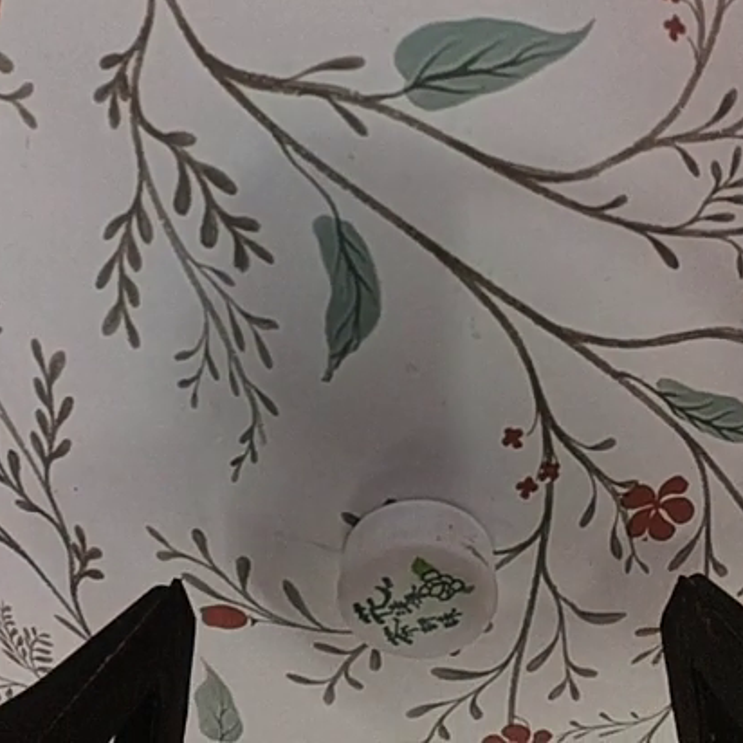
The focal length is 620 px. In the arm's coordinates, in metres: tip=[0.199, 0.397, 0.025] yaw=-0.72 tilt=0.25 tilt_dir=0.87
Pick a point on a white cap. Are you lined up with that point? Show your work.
White cap: at (419, 576)
Going straight down, the gripper lands at: (427, 603)
Error right in the image ≈ -0.001 m
Error up in the image ≈ 0.006 m
Image right, in the arm's axes = (cos(yaw), sin(yaw)) = (cos(-0.72), sin(-0.72)) = (0.752, -0.659)
Image up, in the arm's axes = (-sin(yaw), cos(yaw)) = (0.659, 0.752)
Move = error right × image right + error up × image up = -0.001 × (0.752, -0.659) + 0.006 × (0.659, 0.752) = (0.003, 0.005) m
Goal = tip + move = (0.199, 0.397) + (0.003, 0.005) = (0.202, 0.402) m
Length of the move = √(0.003² + 0.005²) = 0.006 m
Lined up (within 0.02 m)? 0.006 < 0.02, so yes
